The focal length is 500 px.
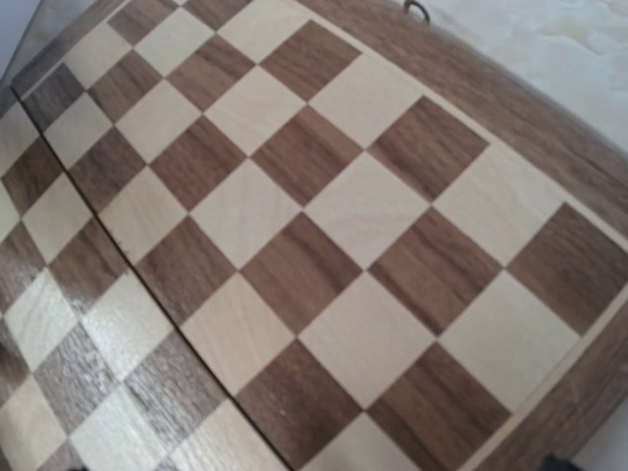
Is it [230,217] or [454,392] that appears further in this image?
[230,217]

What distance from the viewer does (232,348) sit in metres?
0.157

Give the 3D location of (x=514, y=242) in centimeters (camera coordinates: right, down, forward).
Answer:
(6.3, 0.2, 14.7)

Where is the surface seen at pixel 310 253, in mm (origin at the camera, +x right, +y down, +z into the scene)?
(0, 6, 162)

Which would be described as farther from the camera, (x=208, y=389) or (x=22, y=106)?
(x=22, y=106)

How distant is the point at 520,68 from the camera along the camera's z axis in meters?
0.193

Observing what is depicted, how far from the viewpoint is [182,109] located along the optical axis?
0.645 feet

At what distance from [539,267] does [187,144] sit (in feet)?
0.436

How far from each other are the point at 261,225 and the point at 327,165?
0.031 m

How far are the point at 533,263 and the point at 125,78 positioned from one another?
0.183m

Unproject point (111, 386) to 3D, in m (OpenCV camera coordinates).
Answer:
(-0.069, 0.052, 0.163)

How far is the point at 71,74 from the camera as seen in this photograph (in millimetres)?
223

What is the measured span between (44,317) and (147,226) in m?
0.056

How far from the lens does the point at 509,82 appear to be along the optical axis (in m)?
0.165

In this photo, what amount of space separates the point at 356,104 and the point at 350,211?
0.042 metres

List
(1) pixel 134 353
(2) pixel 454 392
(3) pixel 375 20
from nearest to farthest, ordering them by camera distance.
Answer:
(2) pixel 454 392 → (1) pixel 134 353 → (3) pixel 375 20

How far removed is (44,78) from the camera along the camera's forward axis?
8.97 inches

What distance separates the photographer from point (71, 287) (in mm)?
181

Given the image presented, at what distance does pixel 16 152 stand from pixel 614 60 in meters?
0.271

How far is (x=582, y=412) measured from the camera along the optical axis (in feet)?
0.412

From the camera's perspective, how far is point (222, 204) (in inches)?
6.95

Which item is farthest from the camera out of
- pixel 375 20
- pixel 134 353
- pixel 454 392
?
pixel 375 20

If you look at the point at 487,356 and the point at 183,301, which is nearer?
the point at 487,356
